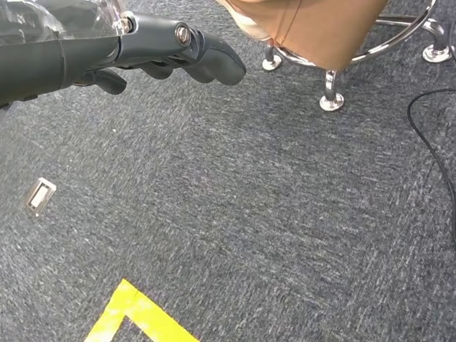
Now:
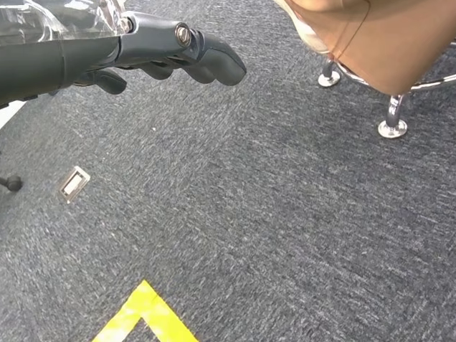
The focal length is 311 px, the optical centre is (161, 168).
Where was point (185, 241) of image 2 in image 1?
[158, 234]
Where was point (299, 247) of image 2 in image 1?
[264, 222]
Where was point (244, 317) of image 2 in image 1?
[223, 297]
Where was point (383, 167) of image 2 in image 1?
[328, 138]
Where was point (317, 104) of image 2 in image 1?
[264, 87]
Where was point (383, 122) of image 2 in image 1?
[323, 97]
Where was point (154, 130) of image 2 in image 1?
[114, 131]
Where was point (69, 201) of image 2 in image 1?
[38, 214]
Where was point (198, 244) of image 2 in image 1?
[171, 235]
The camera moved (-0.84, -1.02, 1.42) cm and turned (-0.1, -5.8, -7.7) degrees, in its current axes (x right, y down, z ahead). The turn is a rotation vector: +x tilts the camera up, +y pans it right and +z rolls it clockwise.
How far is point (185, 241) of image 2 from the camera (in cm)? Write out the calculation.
Match in image 1: (158, 234)
Lens distortion: small
Without the rotation = (158, 234) rotated by (0.1, 5.8, 7.7) degrees = (181, 235)
Disparity in y = 235 - 241 = -6 px, too small to triangulate
Depth: about 68.0 cm
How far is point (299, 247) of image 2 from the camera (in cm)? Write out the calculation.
Match in image 1: (264, 222)
Lens distortion: small
Without the rotation = (264, 222) rotated by (0.1, 5.8, 7.7) degrees = (292, 240)
Disparity in x = 292 - 299 = -7 px, too small to triangulate
Depth: about 55.8 cm
